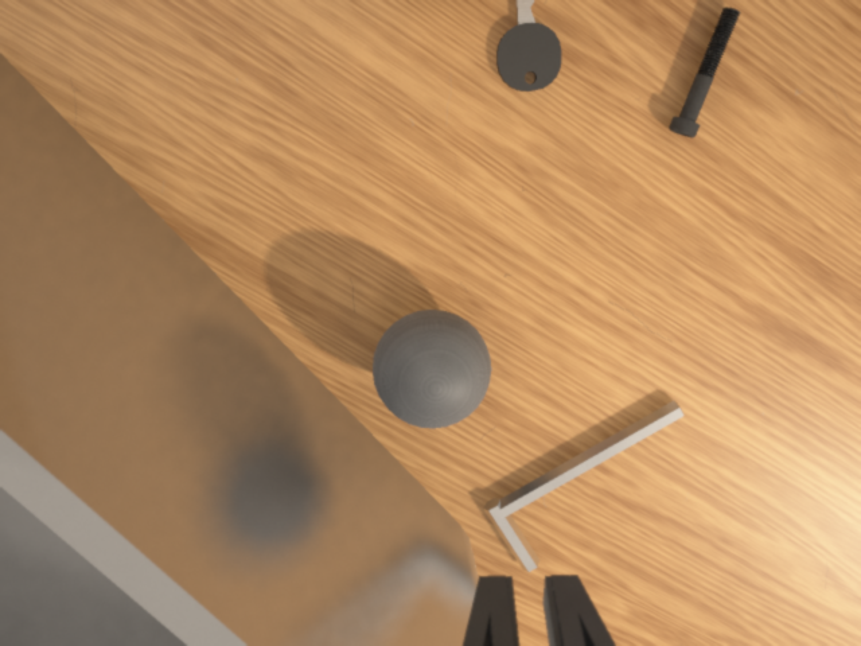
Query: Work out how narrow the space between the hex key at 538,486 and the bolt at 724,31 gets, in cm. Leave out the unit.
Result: 9.5
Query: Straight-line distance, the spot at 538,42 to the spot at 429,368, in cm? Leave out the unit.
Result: 11.1
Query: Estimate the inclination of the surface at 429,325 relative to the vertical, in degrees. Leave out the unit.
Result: 25
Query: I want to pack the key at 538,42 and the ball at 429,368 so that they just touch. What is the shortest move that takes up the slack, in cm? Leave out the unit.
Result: 7.6
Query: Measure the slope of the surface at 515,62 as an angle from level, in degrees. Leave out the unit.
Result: 0
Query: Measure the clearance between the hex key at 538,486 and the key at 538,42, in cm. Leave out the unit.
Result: 12.3
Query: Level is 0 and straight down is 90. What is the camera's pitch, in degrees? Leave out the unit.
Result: 74
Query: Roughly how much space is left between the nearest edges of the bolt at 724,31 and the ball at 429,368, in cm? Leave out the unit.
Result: 9.3
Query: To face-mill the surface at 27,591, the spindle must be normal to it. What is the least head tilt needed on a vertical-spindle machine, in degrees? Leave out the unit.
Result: 0
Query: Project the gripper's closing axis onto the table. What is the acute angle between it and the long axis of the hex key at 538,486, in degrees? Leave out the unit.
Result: 30
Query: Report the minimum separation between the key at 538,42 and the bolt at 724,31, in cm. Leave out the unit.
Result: 4.2
